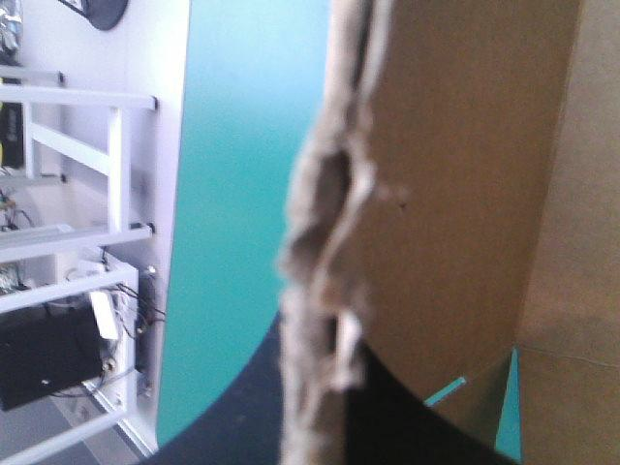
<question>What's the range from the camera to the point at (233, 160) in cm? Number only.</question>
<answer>50.2</answer>
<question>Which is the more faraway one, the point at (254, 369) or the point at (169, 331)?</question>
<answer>point at (169, 331)</answer>
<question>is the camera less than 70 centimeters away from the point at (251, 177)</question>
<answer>Yes.</answer>
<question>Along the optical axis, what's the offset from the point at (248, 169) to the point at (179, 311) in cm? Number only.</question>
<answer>11.4</answer>
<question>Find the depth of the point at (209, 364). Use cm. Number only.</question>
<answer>57.2</answer>
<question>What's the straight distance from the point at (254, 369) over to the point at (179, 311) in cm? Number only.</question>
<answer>54.9</answer>
